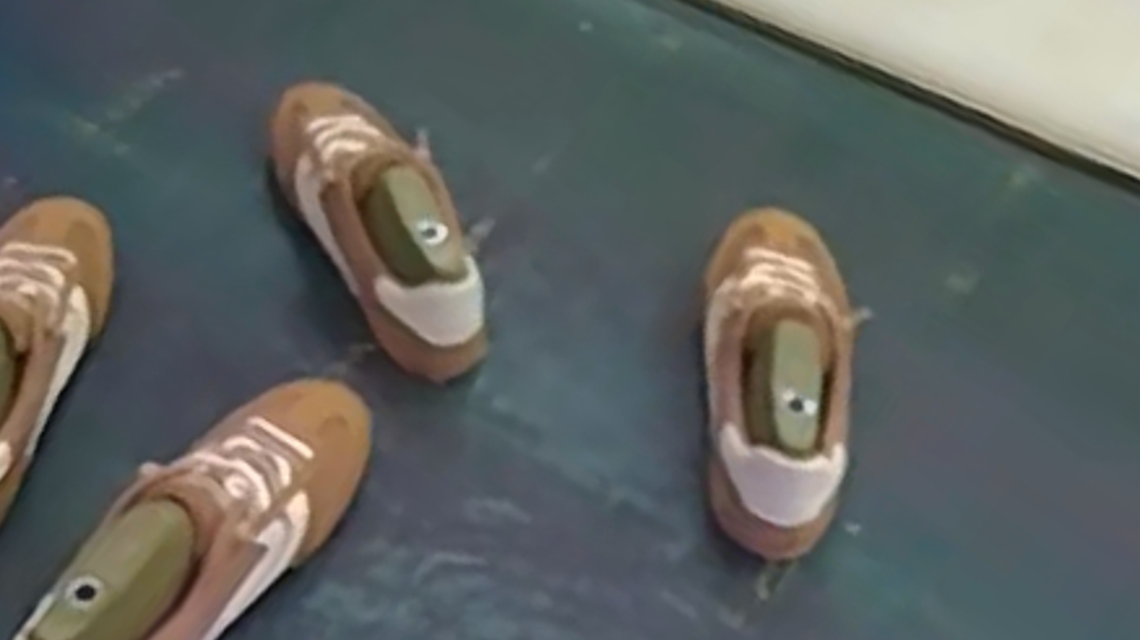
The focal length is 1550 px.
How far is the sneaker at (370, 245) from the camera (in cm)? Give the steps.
Edge pixels: (295, 84), (477, 365)
Real size across the line of sight: about 20.8 cm
Size in the image = sqrt((477 - 295)^2 + (365 - 84)^2) = 335 px
Depth = focal length * real size / size in the image = 1550 * 20.8 / 335 = 96.2 cm
